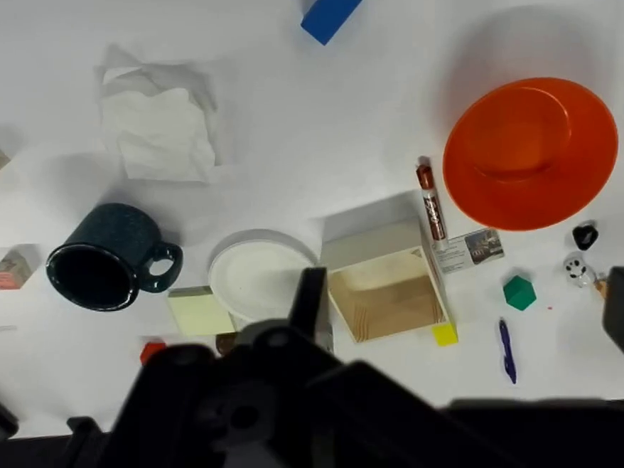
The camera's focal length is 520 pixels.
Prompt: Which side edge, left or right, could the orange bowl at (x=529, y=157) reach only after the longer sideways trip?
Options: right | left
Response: left

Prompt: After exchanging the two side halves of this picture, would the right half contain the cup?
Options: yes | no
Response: yes

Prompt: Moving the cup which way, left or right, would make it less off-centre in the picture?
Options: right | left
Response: right

